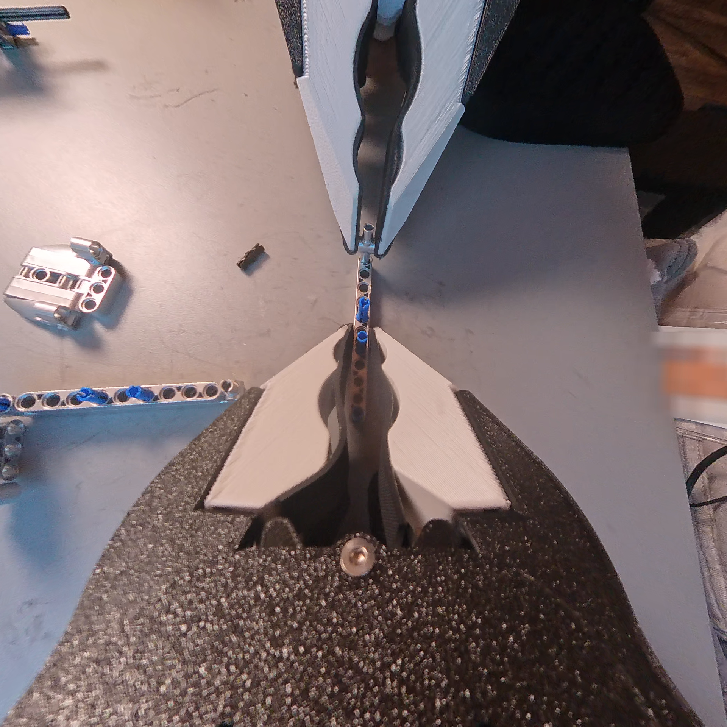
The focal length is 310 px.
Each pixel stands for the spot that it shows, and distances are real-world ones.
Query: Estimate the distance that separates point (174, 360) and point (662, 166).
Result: As the crow flies, point (174, 360) to point (662, 166) is 412 millimetres.
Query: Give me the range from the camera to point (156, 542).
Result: Looking through the camera, point (156, 542) is about 58 millimetres away.
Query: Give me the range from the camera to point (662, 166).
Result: The z-distance from the camera to point (662, 166) is 270 millimetres.
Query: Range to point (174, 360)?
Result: The range from the camera to point (174, 360) is 140 millimetres.
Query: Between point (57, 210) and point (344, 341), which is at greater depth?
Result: Of point (57, 210) and point (344, 341), the one farther from the camera is point (57, 210).
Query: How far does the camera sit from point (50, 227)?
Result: The camera is separated from point (50, 227) by 148 millimetres.
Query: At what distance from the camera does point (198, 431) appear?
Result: The z-distance from the camera to point (198, 431) is 133 millimetres.
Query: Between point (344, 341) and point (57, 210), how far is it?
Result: The straight-line distance between point (57, 210) and point (344, 341) is 159 millimetres.
